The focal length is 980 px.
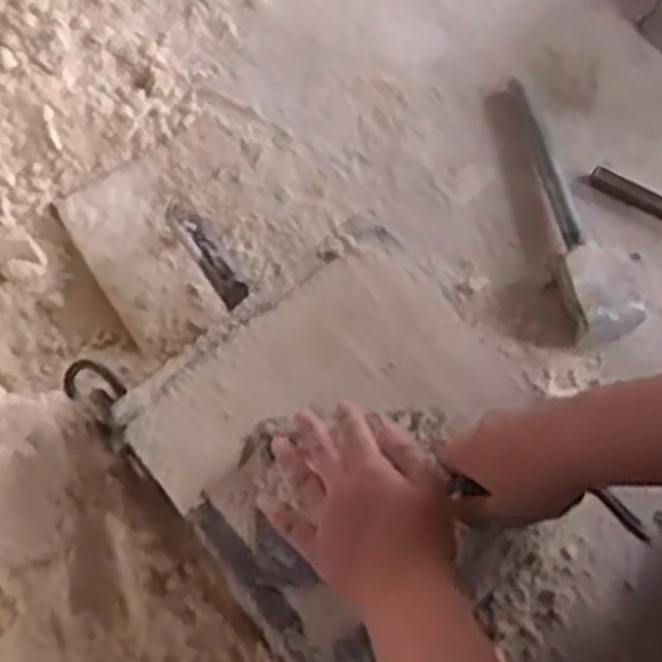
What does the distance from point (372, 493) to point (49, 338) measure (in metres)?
0.370

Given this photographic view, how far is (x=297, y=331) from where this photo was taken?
0.717 m

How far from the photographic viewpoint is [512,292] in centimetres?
85.6

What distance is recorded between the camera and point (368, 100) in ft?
3.031

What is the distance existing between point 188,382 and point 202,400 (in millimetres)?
16

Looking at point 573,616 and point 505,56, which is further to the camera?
point 505,56

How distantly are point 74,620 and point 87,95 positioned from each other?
0.453 metres

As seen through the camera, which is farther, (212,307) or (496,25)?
(496,25)

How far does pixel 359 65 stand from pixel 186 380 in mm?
393

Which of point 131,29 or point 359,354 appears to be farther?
point 131,29

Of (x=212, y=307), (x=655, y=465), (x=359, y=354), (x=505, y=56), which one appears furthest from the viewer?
(x=505, y=56)

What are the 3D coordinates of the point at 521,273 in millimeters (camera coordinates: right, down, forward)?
(168, -51, 859)

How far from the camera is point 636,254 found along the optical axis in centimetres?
86.4

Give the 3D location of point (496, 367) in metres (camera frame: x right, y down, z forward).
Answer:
(0.119, 0.025, 0.705)

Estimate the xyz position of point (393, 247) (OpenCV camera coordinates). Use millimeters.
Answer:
(47, -64, 741)

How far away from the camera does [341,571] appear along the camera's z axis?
58.4 centimetres

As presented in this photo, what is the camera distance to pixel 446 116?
92.3 centimetres

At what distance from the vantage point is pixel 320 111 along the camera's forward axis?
924mm

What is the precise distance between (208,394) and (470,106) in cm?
40.8

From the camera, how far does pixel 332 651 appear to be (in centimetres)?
64.8

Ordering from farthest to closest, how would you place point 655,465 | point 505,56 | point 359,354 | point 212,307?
1. point 505,56
2. point 212,307
3. point 359,354
4. point 655,465

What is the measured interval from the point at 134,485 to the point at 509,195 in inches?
15.77

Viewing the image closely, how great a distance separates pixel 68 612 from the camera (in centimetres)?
73.2
